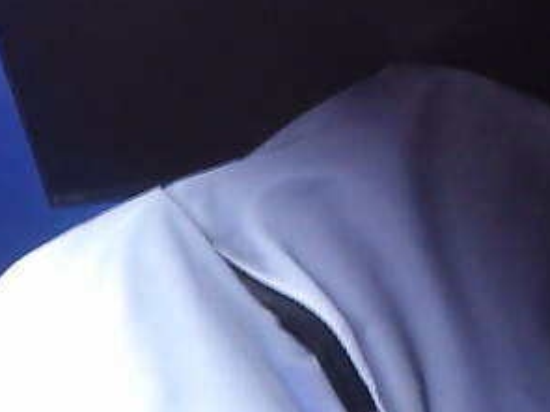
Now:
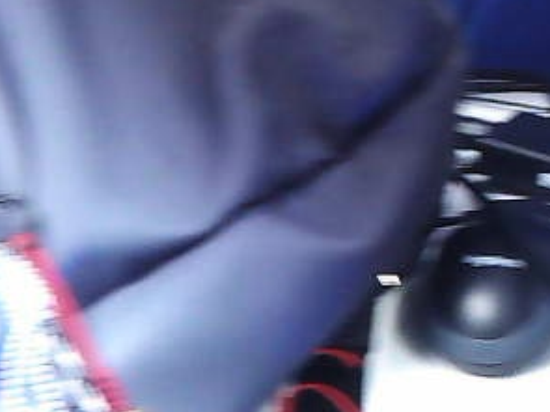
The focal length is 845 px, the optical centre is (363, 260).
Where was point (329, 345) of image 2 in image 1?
out of view
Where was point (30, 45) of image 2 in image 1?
[421, 307]
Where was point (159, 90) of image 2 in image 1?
[530, 343]
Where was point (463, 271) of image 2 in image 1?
out of view
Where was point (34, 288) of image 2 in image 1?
out of view
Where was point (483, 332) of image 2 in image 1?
out of view
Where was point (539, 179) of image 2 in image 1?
out of view
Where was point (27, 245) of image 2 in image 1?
out of view
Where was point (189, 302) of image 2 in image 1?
out of view
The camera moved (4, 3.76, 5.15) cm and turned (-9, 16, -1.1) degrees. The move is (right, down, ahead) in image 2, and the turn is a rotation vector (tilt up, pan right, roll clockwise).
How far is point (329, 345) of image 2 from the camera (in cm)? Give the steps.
Match in image 1: out of view, so can't triangulate
Depth by eye ~ 30.3 cm
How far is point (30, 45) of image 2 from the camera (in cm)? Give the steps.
Match in image 1: (421, 307)
Lens distortion: small
Without the rotation = (421, 307) rotated by (9, -16, 1.1) degrees = (182, 171)
Disparity in x = 182 - 30 = 152 px
Pixels from centre = 182 - 363 = -181 px
Depth = (focal length * move right - pixels from centre * move ahead) / disparity = (845 * 4 - (-181) * 5.15) / 152 = (3380 - (-932.15)) / 152 = 4312.15 / 152 = 28.4 cm
